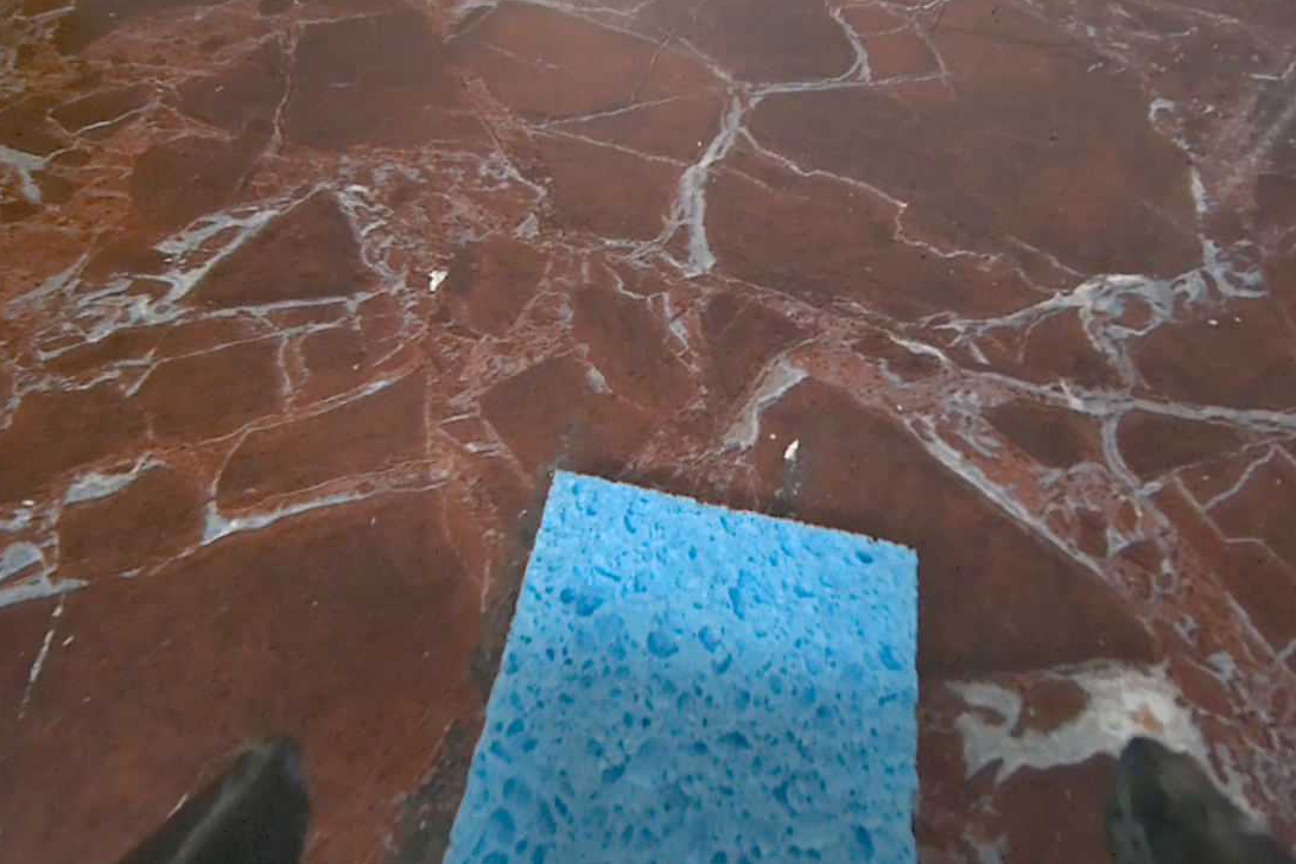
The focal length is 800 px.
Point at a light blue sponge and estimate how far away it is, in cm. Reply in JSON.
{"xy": [686, 745], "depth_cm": 14.1}
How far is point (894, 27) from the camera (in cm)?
30.4
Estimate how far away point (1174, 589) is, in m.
0.182
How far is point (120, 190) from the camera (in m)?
0.222
